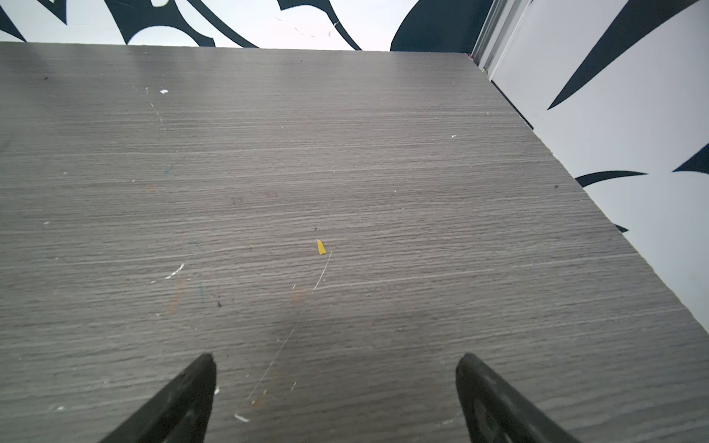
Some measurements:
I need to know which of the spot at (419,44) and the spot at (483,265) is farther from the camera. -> spot at (419,44)
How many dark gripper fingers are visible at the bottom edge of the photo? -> Two
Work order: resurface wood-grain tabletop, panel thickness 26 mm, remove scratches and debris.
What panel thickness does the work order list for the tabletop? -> 26 mm
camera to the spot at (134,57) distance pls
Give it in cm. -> 31.2
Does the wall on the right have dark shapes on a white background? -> Yes, it has dark shapes on white.
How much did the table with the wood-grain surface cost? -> The photo doesn't show what the table cost, so I can't tell.
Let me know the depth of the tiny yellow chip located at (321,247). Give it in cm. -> 17.5
